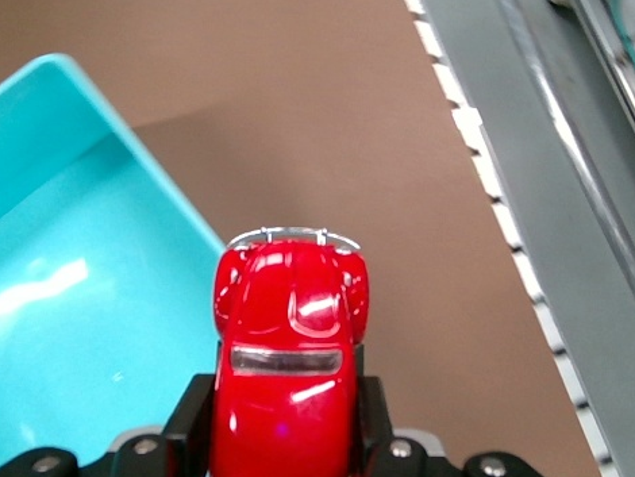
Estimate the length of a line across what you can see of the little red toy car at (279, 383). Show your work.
True span ≈ 3.6 cm
Edge pixels: (216, 380), (356, 388)
Span in the image = √((356 − 216)² + (388 − 380)²) = 140 px
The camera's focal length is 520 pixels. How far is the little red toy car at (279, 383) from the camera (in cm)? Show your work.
Depth = focal length × true span / span in the image = 520 × 3.6 / 140 = 13.4 cm
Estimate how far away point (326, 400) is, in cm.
13.1
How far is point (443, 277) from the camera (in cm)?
38.2
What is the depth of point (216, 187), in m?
0.390
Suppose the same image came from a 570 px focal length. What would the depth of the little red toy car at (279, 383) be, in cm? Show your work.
Depth = focal length × true span / span in the image = 570 × 3.6 / 140 = 14.7 cm
